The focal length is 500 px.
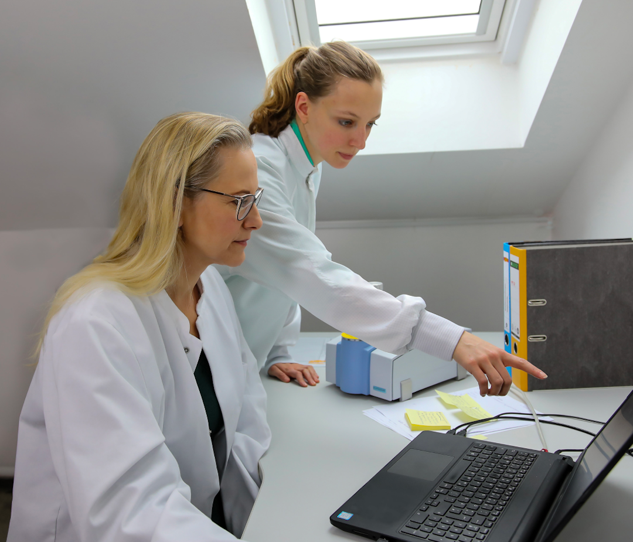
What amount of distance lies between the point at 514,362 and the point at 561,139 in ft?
4.10

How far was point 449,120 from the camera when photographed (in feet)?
6.07

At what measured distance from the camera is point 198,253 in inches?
36.3

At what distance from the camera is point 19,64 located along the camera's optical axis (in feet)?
4.00

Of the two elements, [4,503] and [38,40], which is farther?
[4,503]

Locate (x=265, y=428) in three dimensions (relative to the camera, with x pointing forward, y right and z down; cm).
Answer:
(100, -10, 31)

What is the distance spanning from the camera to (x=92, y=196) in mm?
1628

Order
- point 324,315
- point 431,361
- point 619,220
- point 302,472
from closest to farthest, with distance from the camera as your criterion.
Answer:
point 302,472 → point 324,315 → point 431,361 → point 619,220

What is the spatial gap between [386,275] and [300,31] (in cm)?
109

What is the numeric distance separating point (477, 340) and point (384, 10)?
147 cm

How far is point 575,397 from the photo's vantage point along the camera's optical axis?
1194 mm

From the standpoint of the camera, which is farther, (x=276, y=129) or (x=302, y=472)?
(x=276, y=129)

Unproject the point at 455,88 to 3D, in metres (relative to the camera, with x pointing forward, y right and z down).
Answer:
(1.86, 0.52, -0.68)

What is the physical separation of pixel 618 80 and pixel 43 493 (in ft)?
5.80

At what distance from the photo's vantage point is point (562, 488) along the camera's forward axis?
735mm

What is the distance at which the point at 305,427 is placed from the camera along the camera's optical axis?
105 cm

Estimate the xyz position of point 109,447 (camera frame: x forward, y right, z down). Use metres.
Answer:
(0.62, -0.26, 0.22)

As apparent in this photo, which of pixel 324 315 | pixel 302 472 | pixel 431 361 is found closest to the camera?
pixel 302 472

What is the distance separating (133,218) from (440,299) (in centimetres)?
173

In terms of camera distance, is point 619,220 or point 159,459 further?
point 619,220

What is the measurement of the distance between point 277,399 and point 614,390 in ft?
2.71

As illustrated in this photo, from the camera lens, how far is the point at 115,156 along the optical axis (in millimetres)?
1648

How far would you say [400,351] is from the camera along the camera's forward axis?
3.15 feet
